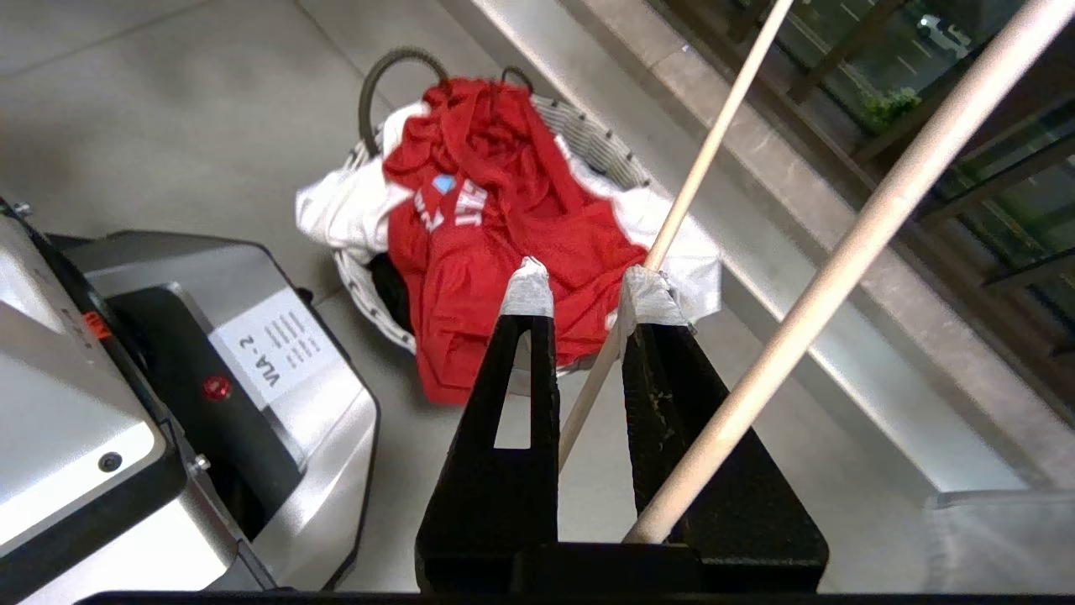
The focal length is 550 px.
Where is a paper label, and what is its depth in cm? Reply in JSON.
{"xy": [274, 345], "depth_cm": 59.3}
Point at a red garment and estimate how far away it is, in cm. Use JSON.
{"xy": [501, 208], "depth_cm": 54.7}
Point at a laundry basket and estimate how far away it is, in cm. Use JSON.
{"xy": [591, 139], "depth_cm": 69.2}
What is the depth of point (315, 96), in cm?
97.2
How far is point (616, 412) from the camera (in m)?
0.91
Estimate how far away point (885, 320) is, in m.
0.78
